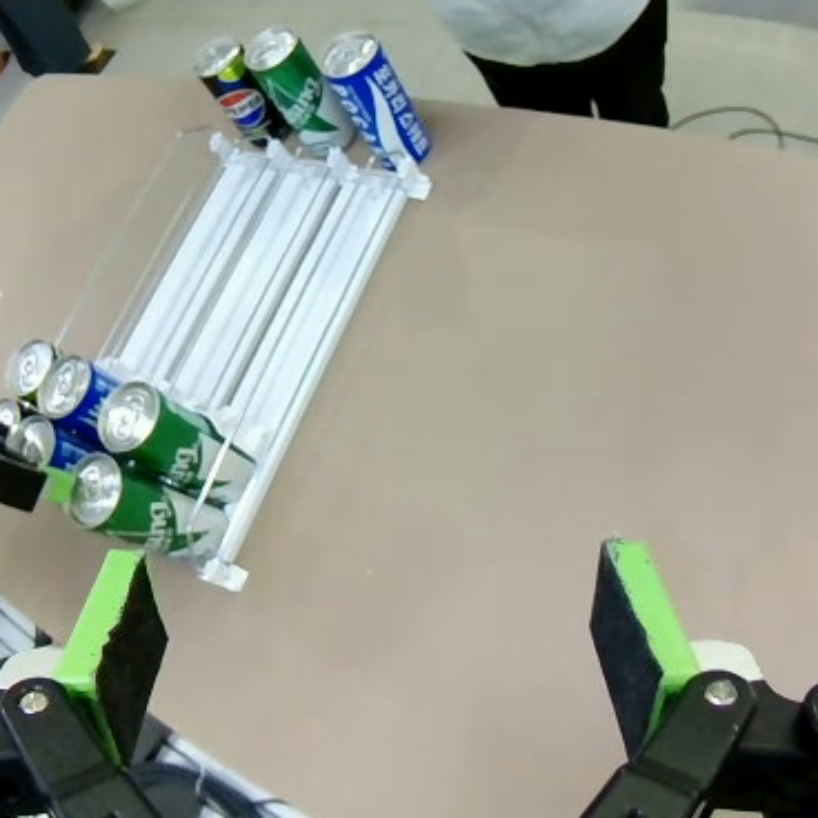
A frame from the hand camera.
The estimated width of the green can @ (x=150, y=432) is 5 centimeters.
